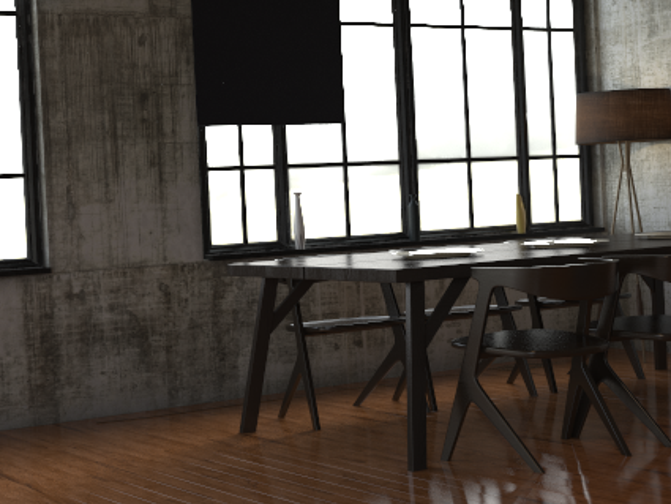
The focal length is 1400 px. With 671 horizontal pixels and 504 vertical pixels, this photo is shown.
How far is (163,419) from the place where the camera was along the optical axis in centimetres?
889

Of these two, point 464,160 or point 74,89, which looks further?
point 464,160

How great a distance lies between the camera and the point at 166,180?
935cm

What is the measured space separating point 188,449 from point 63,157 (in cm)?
225

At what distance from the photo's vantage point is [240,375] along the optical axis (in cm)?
970

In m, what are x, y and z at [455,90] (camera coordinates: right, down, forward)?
(0.93, -1.25, 10.93)

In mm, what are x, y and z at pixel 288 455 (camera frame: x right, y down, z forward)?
(-256, 1086, 7495)

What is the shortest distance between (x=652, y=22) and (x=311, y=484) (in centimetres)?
593

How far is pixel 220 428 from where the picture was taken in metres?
8.44

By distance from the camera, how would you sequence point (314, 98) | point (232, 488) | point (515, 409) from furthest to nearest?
point (314, 98)
point (515, 409)
point (232, 488)

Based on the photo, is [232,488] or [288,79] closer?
[232,488]

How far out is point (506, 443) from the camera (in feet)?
25.1

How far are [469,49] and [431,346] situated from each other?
2343 millimetres

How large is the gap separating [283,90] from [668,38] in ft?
10.6

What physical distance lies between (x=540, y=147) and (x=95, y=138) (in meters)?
4.03

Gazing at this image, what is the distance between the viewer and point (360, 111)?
10.4 meters

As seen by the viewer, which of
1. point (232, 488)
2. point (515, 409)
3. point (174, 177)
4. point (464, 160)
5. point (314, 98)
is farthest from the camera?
point (464, 160)

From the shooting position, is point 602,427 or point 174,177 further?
point 174,177

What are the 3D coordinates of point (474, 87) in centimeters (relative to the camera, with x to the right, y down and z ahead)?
(108, -129, 1104)

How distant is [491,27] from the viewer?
1114 centimetres

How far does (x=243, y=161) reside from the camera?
981 centimetres

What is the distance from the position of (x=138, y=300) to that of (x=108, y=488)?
8.47ft

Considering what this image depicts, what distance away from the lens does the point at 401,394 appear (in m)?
9.60
